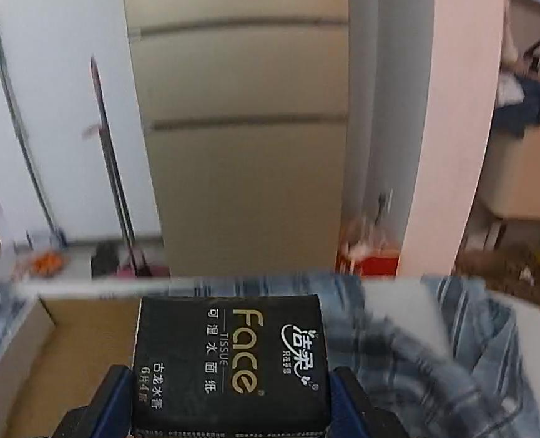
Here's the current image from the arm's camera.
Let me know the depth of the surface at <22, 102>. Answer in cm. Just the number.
131
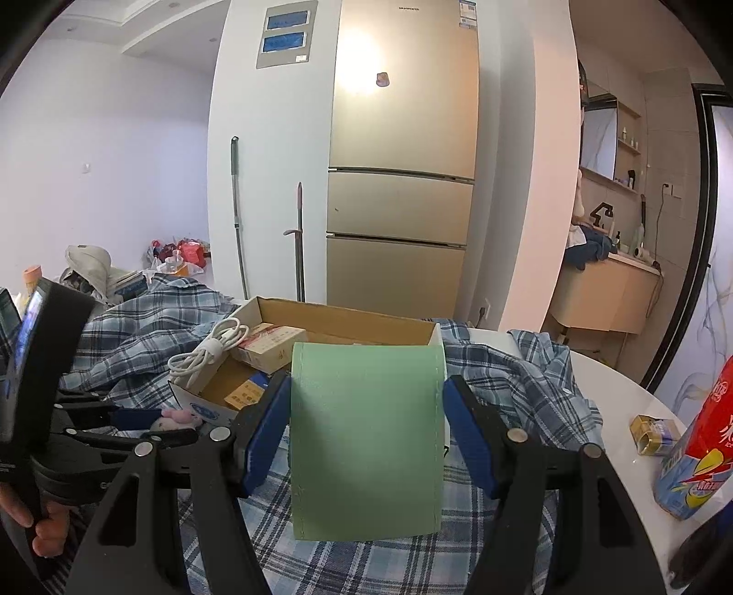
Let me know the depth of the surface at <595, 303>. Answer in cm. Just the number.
105
